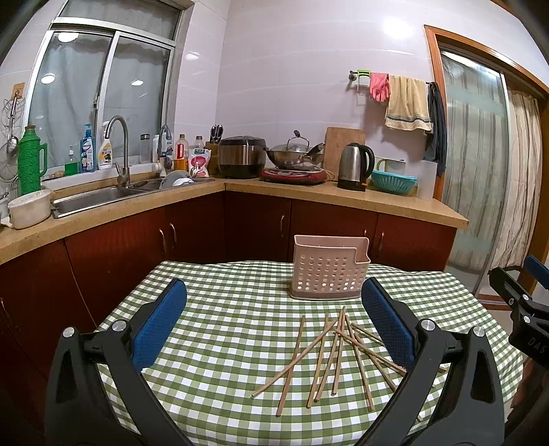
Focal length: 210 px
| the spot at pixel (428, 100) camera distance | 88 cm |
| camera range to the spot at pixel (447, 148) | 112 cm |
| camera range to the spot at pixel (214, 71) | 143 cm |
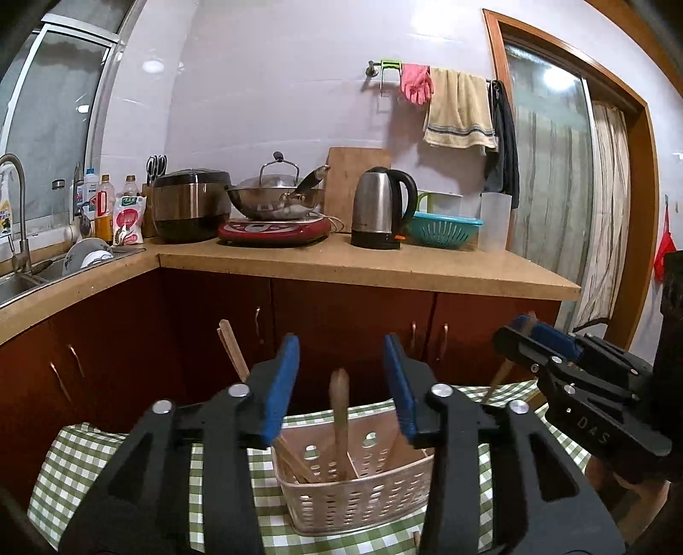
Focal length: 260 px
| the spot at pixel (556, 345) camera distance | 13 cm |
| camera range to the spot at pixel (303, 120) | 99 cm |
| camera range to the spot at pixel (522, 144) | 109 cm |
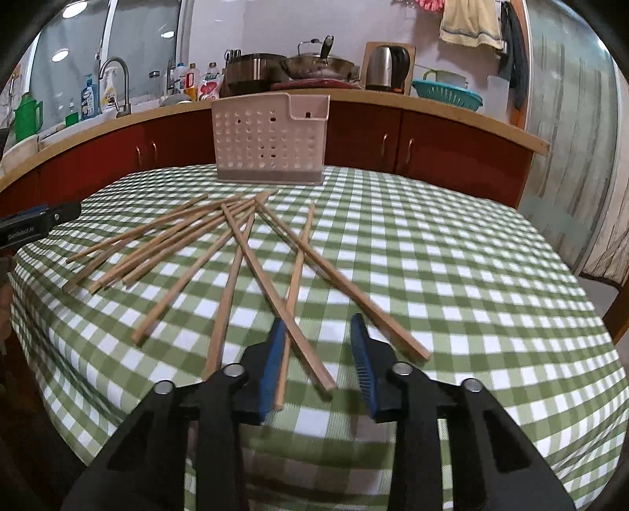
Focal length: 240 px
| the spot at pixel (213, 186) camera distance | 36 cm |
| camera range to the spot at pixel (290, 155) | 33 cm |
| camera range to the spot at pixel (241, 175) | 36 cm |
